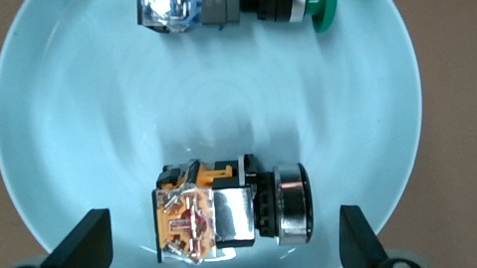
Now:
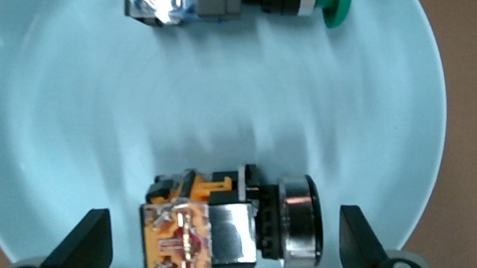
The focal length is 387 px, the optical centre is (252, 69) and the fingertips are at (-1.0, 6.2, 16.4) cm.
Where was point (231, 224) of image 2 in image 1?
[232, 206]
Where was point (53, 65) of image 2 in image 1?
[71, 67]
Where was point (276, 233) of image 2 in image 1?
[272, 214]
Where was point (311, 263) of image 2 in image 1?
[303, 239]
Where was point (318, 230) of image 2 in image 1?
[308, 210]
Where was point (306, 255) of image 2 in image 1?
[298, 232]
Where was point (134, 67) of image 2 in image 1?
[144, 68]
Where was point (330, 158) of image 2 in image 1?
[320, 148]
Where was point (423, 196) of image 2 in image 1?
[402, 181]
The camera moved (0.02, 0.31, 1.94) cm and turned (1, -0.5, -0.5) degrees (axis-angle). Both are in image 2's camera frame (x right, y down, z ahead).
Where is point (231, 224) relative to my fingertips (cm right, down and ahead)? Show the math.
Match in image 1: (232, 206)
Lens distortion: small
With the camera's turn undone = (232, 206) rotated by (-1, 0.5, 0.5) degrees = (234, 213)
Disparity in y = 213 − 224 = -11 px
Pixels from centre = 213 − 69 = 144 px
Depth = (focal length × move down − pixels from centre × move ahead) ÷ disparity = (387 × 0.31 − 144 × 1.94) ÷ (-11) = (119.97 − 279.36) ÷ (-11) = -159.39 ÷ (-11) = 14.5 cm
Right of the camera = (x − centre x) × depth ÷ focal length = (231 − 252) × 14.5 ÷ 387 = -0.8 cm
Down from the camera = (y − centre y) × depth ÷ focal length = (224 − 69) × 14.5 ÷ 387 = 5.8 cm
Offset = (right, down, depth) − fingertips = (-0.8, 5.8, 14.5) − (-1.0, 6.2, 16.4) = (0.2, -0.4, -1.9) cm
If I closed now, would that point be between the fingertips? yes
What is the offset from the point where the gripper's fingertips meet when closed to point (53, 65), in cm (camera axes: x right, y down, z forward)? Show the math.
Match in image 1: (71, 67)
Lens distortion: small
With the camera's turn undone = (71, 67) rotated by (-1, 0.5, 0.5) degrees = (75, 72)
Disparity in x = 75 − 53 = 22 px
Pixels from centre = 75 − 252 = -177 px
Depth = (focal length × move right − pixels from centre × move ahead) ÷ disparity = (387 × 0.02 − (-177) × 1.94) ÷ 22 = (7.74 − (-343.38)) ÷ 22 = 351.12 ÷ 22 = 16.0 cm
Right of the camera = (x − centre x) × depth ÷ focal length = (53 − 252) × 16.0 ÷ 387 = -8.2 cm
Down from the camera = (y − centre y) × depth ÷ focal length = (65 − 69) × 16.0 ÷ 387 = -0.2 cm
Offset = (right, down, depth) − fingertips = (-8.2, -0.2, 16.0) − (-1.0, 6.2, 16.4) = (-7.2, -6.4, -0.4) cm
If I closed now, would that point be between the fingertips? no
